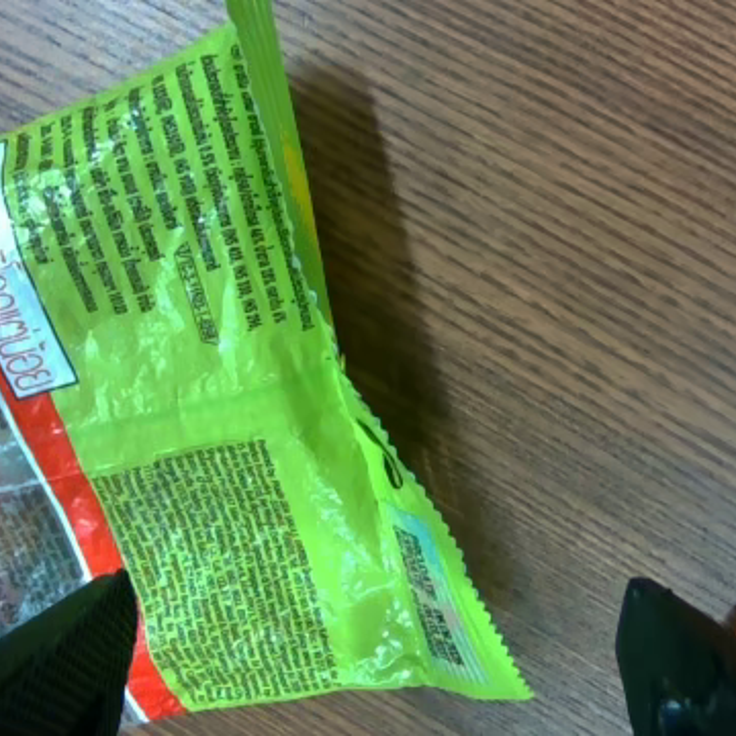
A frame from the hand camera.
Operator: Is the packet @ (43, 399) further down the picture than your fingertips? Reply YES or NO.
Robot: NO.
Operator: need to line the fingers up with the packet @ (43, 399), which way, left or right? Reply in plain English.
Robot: Left, that's it.
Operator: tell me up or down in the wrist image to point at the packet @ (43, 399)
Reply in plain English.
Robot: Up.
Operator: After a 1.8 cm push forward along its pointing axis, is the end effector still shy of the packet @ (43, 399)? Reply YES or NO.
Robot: YES
